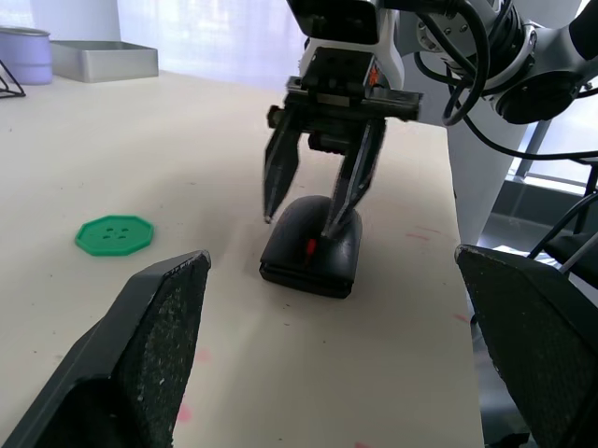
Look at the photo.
From where the camera sits, does the spot at pixel (172, 216) lie nearer than the spot at pixel (377, 90)? Reply YES or NO.
Answer:
NO.
Give the range difference of the spot at pixel (522, 88) relative to the spot at pixel (566, 408). Roughly is fine. Use a full sentence.
Answer:
From the camera, the spot at pixel (522, 88) is more distant than the spot at pixel (566, 408) by 26 cm.
Distance of the spot at pixel (202, 277) from the lens? Roughly is fine. Use a full sentence.
Answer:
The camera sees the spot at pixel (202, 277) at a depth of 10 cm.
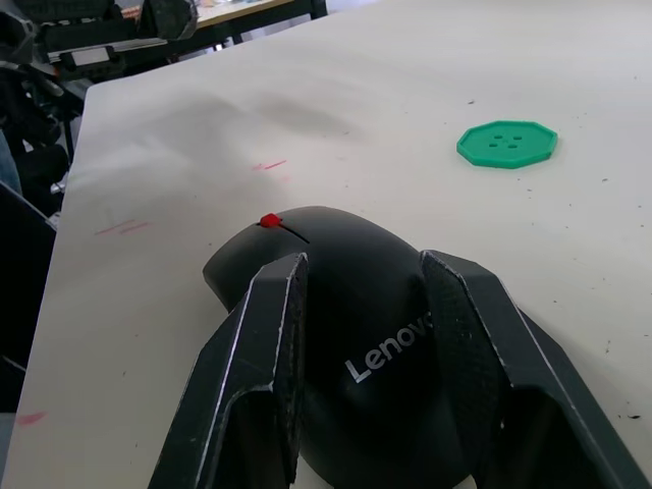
From where the camera sits, does the spot at pixel (285, 288) lie nearer than the spot at pixel (380, 233)? Reply YES or NO.
Answer:
YES.
Give the range difference of the spot at pixel (560, 159) relative to the spot at pixel (239, 314). Roughly is fine. Use a full sentence.
Answer:
From the camera, the spot at pixel (560, 159) is more distant than the spot at pixel (239, 314) by 13 cm.
Distance of the spot at pixel (365, 332) from the lens? Roughly is fine. Use a full sentence.
Answer:
The camera sees the spot at pixel (365, 332) at a depth of 10 cm.
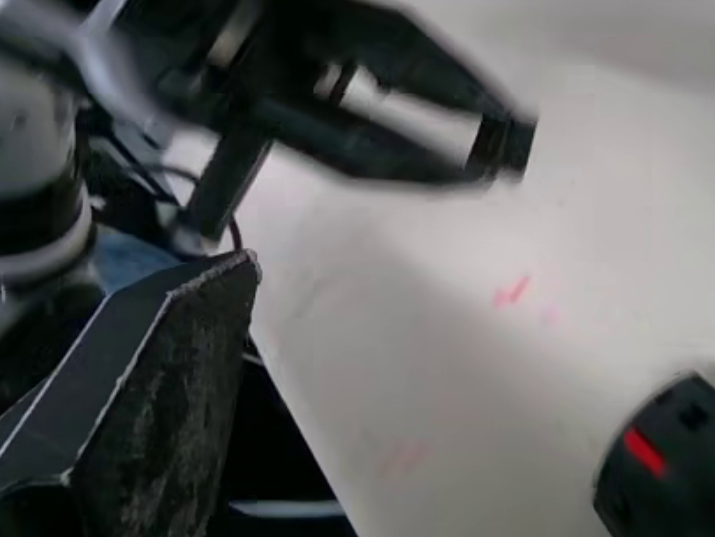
From where the camera sits, does the spot at pixel (243, 298) lie nearer than the spot at pixel (398, 365)? Reply YES or NO.
Answer:
YES.
Give the range difference of the spot at pixel (14, 296) relative to the spot at pixel (432, 495). Roughly is fine. Use a full sentence.
Answer:
From the camera, the spot at pixel (14, 296) is more distant than the spot at pixel (432, 495) by 6 cm.
Distance of the spot at pixel (213, 92) from the lens? Roughly is fine. Use a full sentence.
Answer:
The camera sees the spot at pixel (213, 92) at a depth of 17 cm.
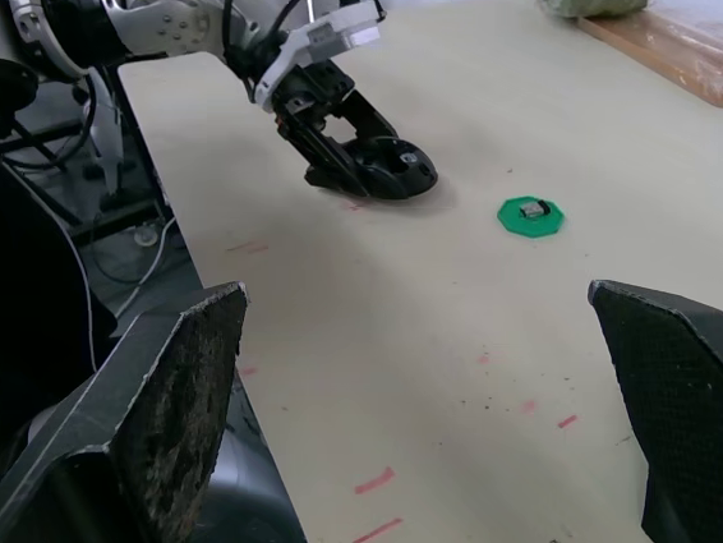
From where the camera sits, does the spot at pixel (293, 93) lie nearer than the spot at pixel (220, 343)? Reply YES or NO.
Answer:
NO.
Distance of the spot at pixel (160, 328) from the lens? Roughly is fine. Use a full sentence.
Answer:
The camera sees the spot at pixel (160, 328) at a depth of 7 cm.
